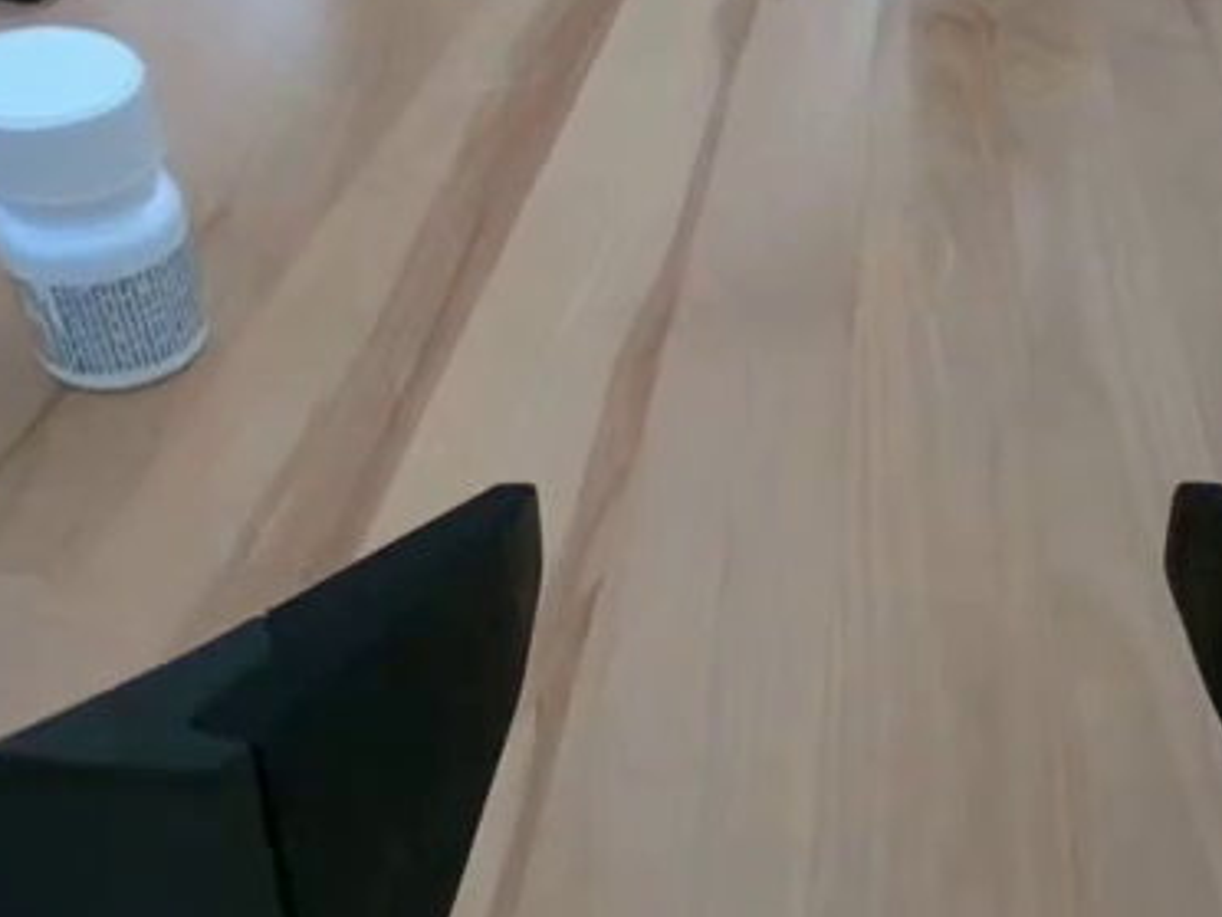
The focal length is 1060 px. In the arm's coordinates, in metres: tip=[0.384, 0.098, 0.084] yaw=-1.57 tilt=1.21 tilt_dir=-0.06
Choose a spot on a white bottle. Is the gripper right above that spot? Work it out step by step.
White bottle: pixel (41, 87)
Where the gripper would land: (728, 886)
Error right in the image ≈ -0.134 m
Error up in the image ≈ 0.100 m
Image right, in the arm's axes = (cos(yaw), sin(yaw)) = (cos(-1.57), sin(-1.57)) = (0.001, -1.000)
Image up, in the arm's axes = (-sin(yaw), cos(yaw)) = (1.000, 0.001)
Move = error right × image right + error up × image up = -0.134 × (0.001, -1.000) + 0.100 × (1.000, 0.001) = (0.100, 0.134) m
New position = tip + move = (0.384, 0.098) + (0.100, 0.134) = (0.484, 0.232) m
Distance to move = √(0.100² + 0.134²) = 0.167 m
Lined up (within 0.02 m)? 0.167 ≥ 0.02, so no
